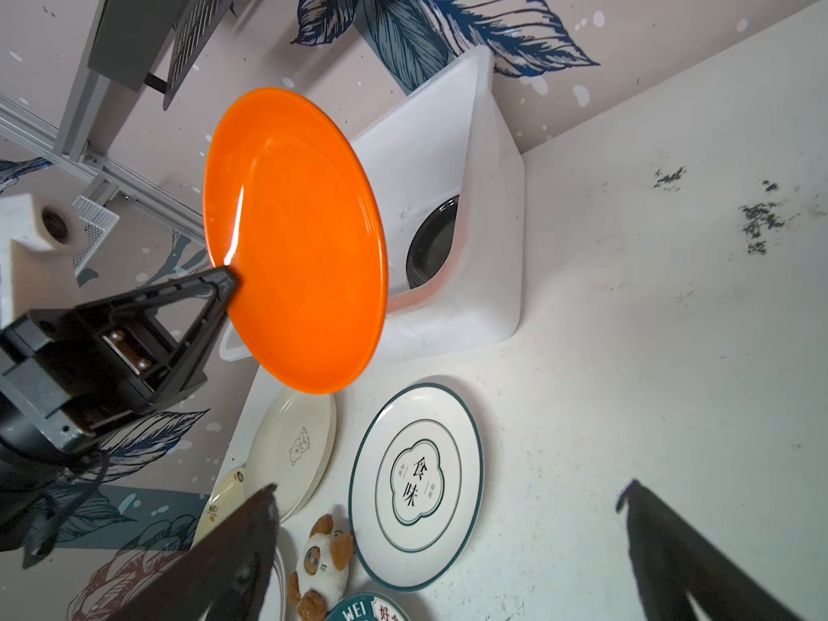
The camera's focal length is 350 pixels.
Sliding the orange plate located at (x=308, y=255) over to the cream plate located at (x=415, y=492) would move it in the image in this vertical direction: down.
Best lateral move for the gripper to clear the cream plate located at (x=415, y=492): right.
Looking at the image, the orange plate located at (x=308, y=255) is positioned relative to the brown-and-white plush toy located at (x=318, y=578) in this vertical direction: up.
toward the orange plate located at (x=308, y=255), the camera-relative depth direction for the cream plate located at (x=415, y=492): closer
On the horizontal axis of the image, the brown-and-white plush toy located at (x=318, y=578) is positioned relative to the gripper on the left.
the depth move for the brown-and-white plush toy located at (x=318, y=578) to reach the orange plate located at (x=308, y=255), relative to the camera, is closer
To line the orange plate located at (x=308, y=255) up with the gripper, the robot's other arm would have to move it in this image to the right.
